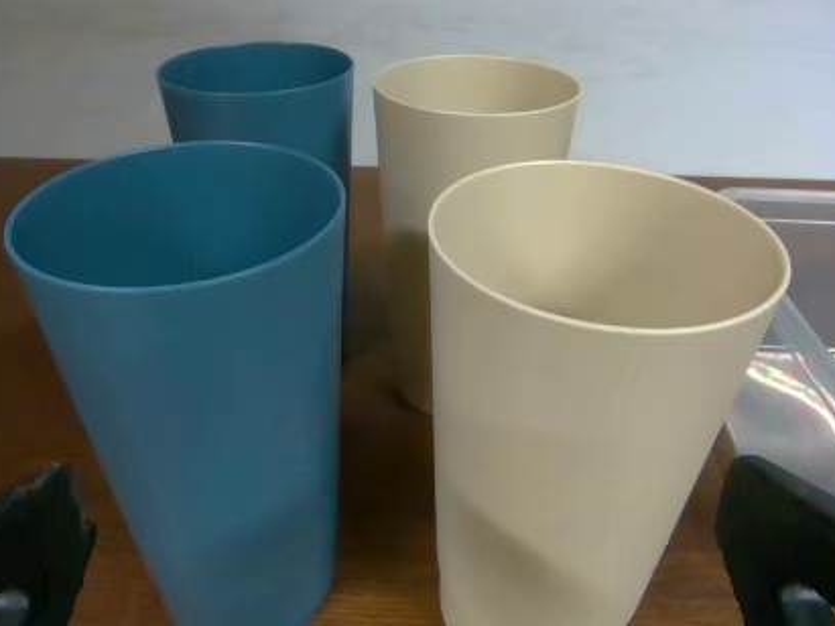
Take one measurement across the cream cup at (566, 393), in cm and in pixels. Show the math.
Real size ≈ 7.1 cm
Opposite edges: (433, 393), (734, 393)
Size in pixels = 734 − 433 = 301 px
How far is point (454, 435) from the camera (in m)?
0.173
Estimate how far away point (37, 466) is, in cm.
31.7
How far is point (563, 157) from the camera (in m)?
0.276
